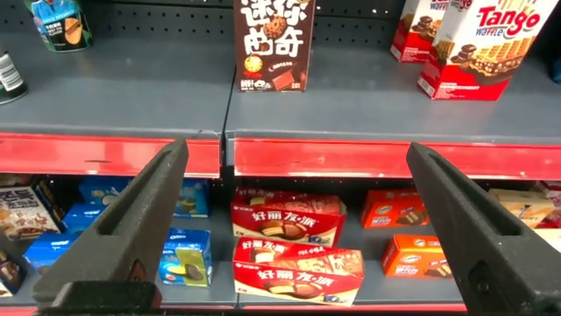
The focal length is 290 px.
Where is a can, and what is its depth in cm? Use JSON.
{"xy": [59, 17], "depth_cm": 39.8}
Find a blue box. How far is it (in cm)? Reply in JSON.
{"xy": [186, 263], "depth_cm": 51.4}
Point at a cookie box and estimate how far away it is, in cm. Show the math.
Pixel: (310, 273)
Opposite edges: (234, 264), (362, 279)
Size in pixels = √((362 - 234)² + (279 - 264)²) = 129 px
Actual size ≈ 22.3 cm
Distance = focal length × actual size / size in pixels = 290 × 22.3 / 129 = 50.1 cm
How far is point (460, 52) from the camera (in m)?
0.338
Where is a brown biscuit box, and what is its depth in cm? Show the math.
Pixel: (273, 21)
Opposite edges: (236, 46), (309, 46)
Size in pixels = 309 - 236 = 73 px
Actual size ≈ 8.4 cm
Distance = focal length × actual size / size in pixels = 290 × 8.4 / 73 = 33.4 cm
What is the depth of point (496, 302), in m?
0.072
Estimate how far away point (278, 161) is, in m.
0.290
